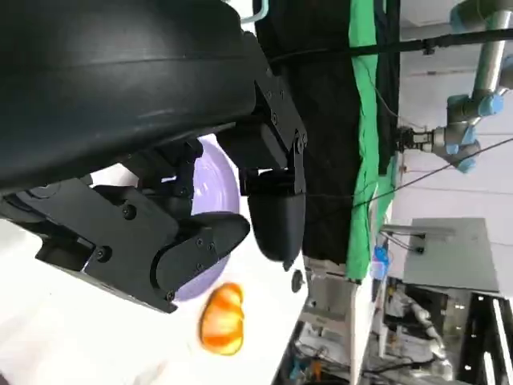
[INFO] the orange bun tip-to-tip length (cm): 9.5
[INFO] grip width for the orange bun (cm): 6.1
[INFO] depth reading for the orange bun (cm): 42.5
